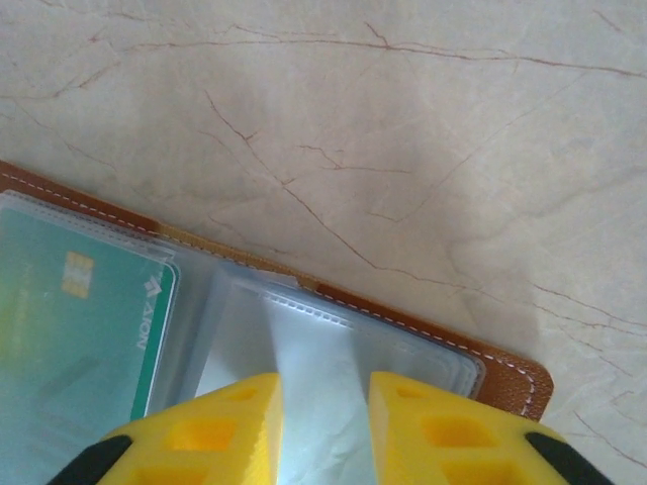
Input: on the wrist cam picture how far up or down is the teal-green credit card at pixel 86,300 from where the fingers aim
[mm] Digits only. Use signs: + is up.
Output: +15
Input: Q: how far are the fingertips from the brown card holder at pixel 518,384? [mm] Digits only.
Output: 45
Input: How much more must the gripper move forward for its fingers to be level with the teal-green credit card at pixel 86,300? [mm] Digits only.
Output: 15
